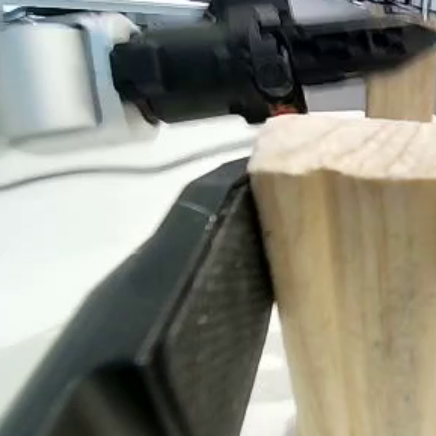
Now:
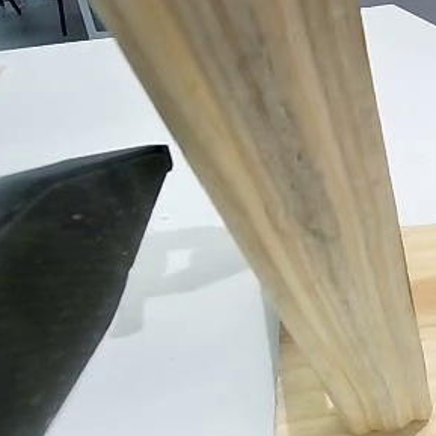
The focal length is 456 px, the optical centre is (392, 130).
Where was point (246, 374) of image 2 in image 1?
out of view
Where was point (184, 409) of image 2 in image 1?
out of view
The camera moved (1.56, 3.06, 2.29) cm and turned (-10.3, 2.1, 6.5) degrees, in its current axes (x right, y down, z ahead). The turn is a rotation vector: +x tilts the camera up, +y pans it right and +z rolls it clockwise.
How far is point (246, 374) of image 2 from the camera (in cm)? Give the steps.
Match in image 1: out of view, so can't triangulate
Depth ≈ 23.5 cm
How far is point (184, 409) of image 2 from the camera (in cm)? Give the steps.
Match in image 1: out of view, so can't triangulate
Depth ≈ 21.9 cm
